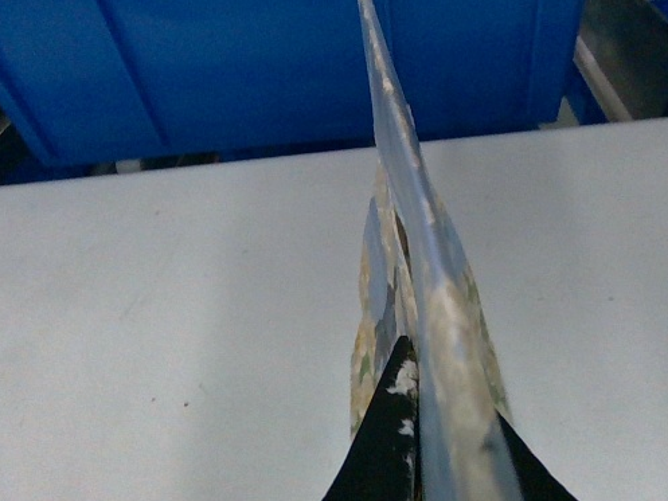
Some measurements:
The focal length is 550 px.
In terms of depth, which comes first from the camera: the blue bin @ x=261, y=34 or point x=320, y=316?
Point x=320, y=316.

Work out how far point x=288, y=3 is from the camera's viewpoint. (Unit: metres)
0.348 m.

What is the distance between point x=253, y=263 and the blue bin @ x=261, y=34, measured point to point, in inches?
6.4 in.

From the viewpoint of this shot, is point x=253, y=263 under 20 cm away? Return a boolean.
False

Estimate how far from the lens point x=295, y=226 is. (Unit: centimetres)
32.2 cm.

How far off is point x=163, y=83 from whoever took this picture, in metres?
0.399 m.

